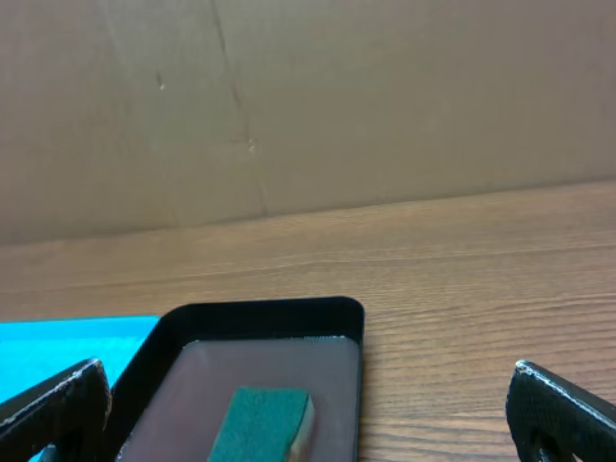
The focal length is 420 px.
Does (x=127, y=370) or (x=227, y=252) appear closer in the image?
(x=127, y=370)

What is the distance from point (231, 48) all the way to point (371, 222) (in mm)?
296

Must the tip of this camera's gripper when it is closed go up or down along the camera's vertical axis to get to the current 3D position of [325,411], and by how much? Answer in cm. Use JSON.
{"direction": "down", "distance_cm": 9.7}

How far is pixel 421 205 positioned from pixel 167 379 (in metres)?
0.401

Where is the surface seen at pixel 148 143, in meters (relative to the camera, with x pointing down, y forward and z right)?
(-0.131, 0.618, -0.238)

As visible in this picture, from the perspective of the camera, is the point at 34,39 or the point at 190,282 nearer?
the point at 190,282

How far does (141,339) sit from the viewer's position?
41.8 cm

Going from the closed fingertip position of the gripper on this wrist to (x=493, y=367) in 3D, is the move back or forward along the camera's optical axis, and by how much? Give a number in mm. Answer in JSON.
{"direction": "forward", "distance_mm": 222}

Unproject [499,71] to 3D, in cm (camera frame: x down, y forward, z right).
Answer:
(-20.0, 51.7, 24.0)

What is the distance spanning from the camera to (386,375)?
0.328m

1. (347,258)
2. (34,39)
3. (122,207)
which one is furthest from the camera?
(122,207)

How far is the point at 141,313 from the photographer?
470mm

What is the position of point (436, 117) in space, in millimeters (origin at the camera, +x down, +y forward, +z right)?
(-151, 554, 172)

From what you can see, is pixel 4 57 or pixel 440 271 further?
pixel 4 57

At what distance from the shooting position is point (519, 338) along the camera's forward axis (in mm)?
339

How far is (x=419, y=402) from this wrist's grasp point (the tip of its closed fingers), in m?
0.239

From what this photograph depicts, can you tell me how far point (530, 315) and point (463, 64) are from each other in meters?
0.322

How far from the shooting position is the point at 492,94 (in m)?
0.531

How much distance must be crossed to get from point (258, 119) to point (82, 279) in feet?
1.082

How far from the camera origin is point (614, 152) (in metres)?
0.548

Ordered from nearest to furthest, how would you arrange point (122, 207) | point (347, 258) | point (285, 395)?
point (285, 395) < point (347, 258) < point (122, 207)

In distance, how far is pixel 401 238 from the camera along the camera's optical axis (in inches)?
20.54

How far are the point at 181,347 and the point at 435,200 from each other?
0.399m

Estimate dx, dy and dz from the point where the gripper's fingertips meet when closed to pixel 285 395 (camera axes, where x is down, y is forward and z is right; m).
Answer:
(0.080, 0.193, -0.015)

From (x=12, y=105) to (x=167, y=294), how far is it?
40.1 cm

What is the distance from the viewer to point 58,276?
0.595 metres

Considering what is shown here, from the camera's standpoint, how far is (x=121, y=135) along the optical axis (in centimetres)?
61.7
